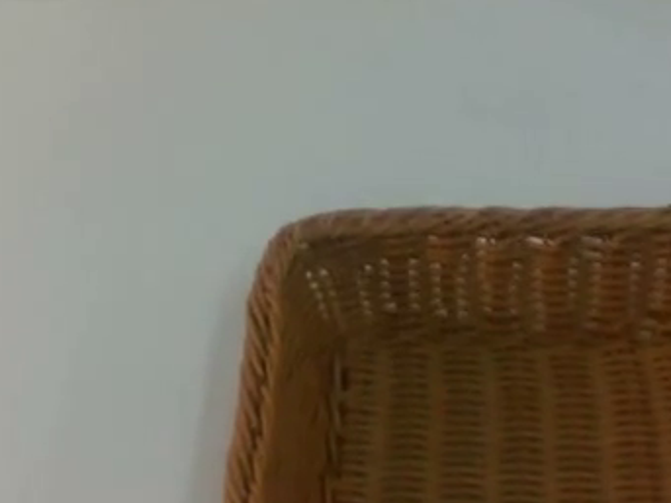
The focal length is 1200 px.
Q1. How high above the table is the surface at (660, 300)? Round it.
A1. 1 in

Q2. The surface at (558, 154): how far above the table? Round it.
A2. 0 in

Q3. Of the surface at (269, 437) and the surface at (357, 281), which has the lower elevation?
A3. the surface at (357, 281)

